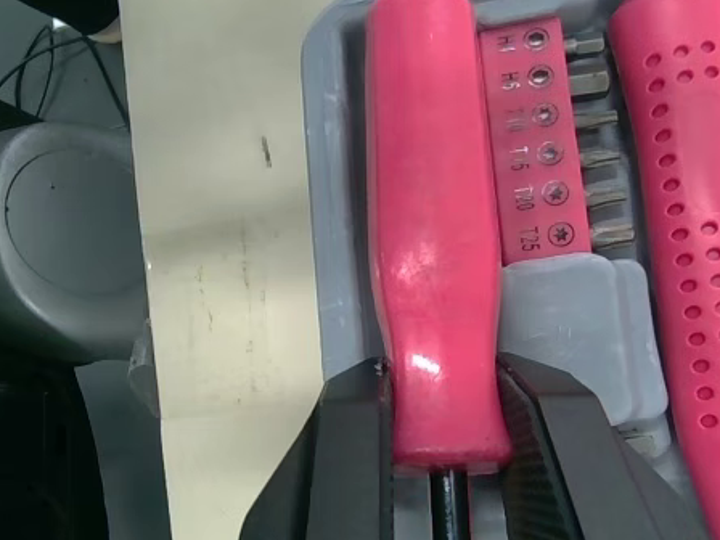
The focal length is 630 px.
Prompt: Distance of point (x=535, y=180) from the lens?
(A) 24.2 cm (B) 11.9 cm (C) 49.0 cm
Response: B

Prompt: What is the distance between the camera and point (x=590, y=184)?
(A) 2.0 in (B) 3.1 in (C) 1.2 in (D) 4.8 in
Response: D

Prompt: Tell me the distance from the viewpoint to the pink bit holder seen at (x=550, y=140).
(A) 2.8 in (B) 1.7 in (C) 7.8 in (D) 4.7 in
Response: D

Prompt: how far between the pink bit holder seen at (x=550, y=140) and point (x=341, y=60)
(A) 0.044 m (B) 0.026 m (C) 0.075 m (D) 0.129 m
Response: A

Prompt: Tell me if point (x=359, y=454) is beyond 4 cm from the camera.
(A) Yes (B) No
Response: A

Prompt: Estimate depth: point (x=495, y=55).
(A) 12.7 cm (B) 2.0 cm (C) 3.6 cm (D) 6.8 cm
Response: A

